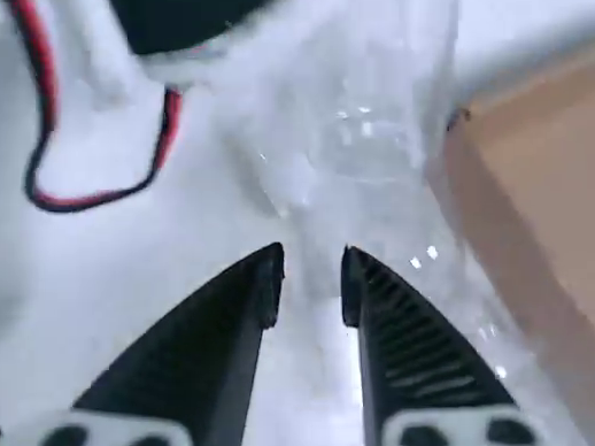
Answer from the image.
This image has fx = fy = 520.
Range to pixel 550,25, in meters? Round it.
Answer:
Close to 0.28 meters.
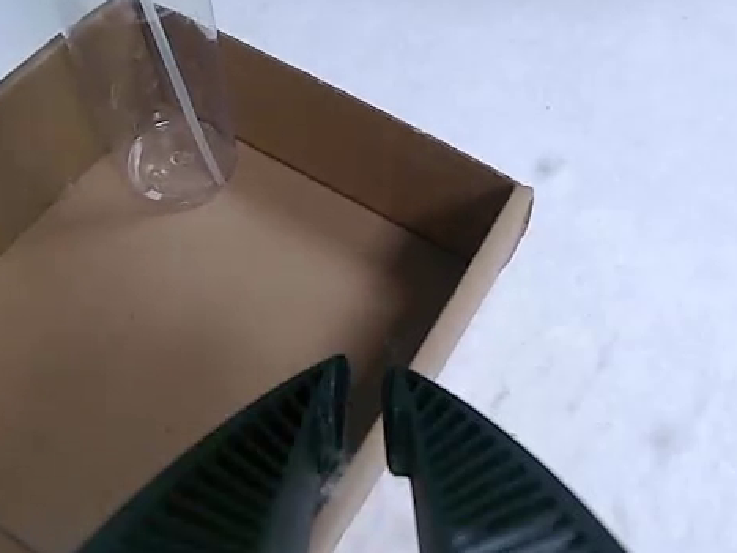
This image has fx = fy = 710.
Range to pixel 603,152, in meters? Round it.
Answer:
Close to 0.32 meters.
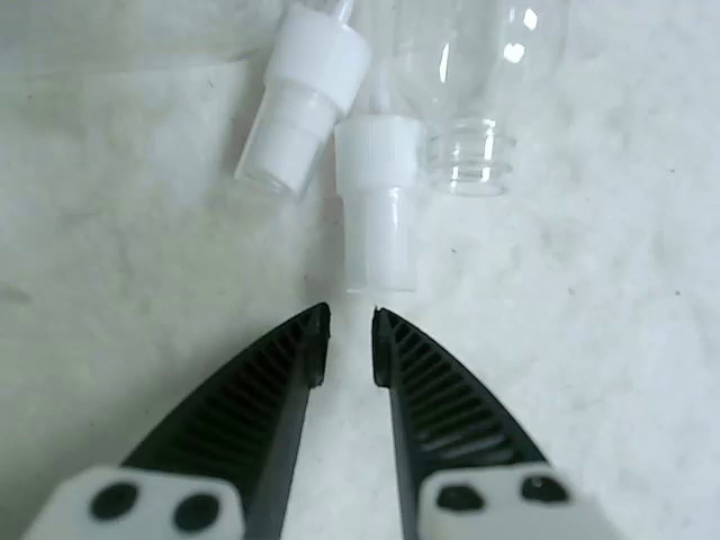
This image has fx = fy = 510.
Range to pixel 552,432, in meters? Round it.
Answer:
Close to 0.15 meters.
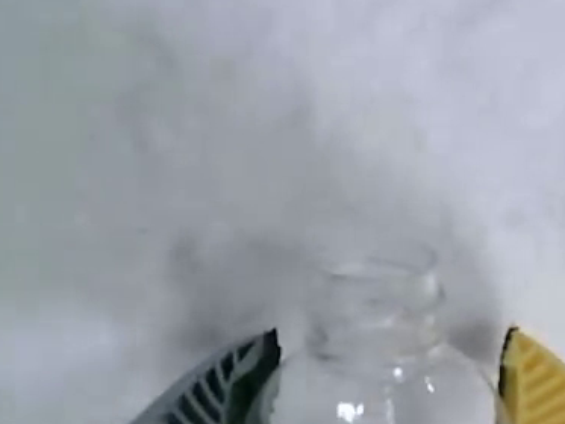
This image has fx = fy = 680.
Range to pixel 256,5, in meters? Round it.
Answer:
Close to 0.12 meters.
